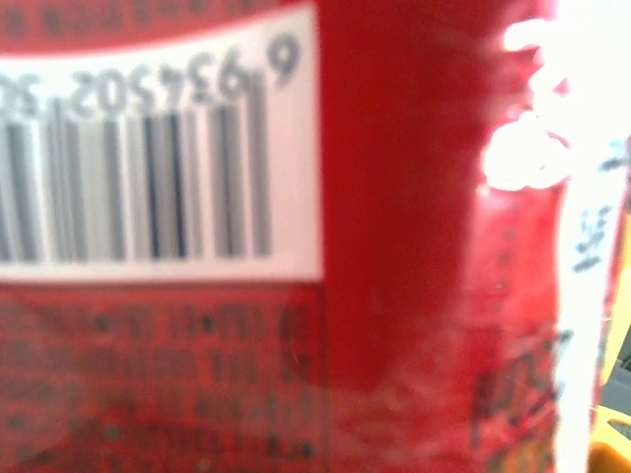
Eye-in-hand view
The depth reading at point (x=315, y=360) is 5 cm.
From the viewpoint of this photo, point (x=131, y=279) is 6 cm away.
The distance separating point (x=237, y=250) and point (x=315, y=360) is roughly 2 cm.
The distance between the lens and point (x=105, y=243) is 6 cm.
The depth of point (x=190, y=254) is 6 cm.
